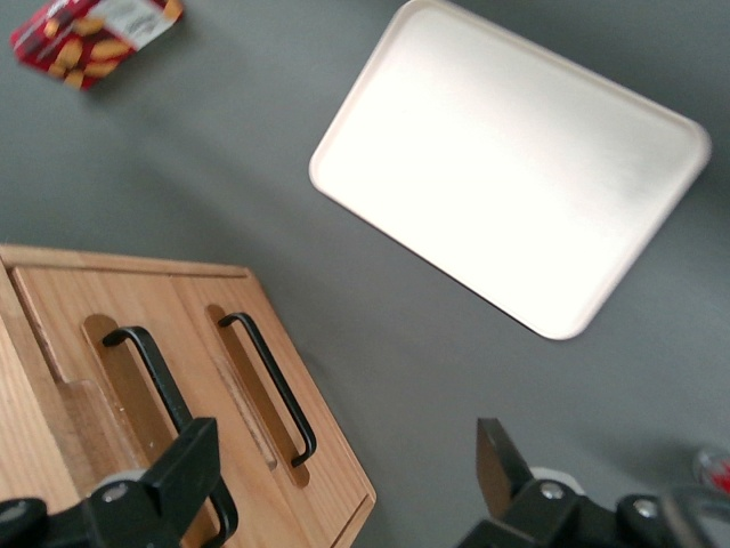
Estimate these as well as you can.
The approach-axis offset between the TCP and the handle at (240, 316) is 12.0 in.
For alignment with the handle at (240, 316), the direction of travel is left.
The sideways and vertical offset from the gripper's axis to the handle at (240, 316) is 5.1 in to the left and 1.2 in down.
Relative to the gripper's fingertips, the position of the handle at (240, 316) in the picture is higher.
